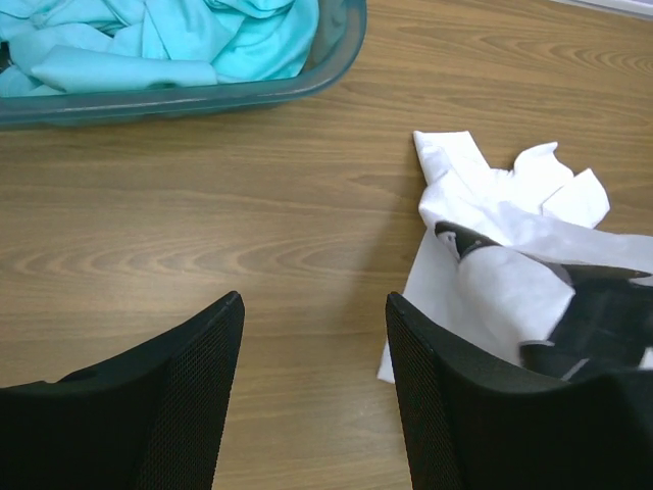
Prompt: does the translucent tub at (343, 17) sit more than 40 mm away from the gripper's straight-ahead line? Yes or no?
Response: no

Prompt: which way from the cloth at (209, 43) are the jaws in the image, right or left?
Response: right

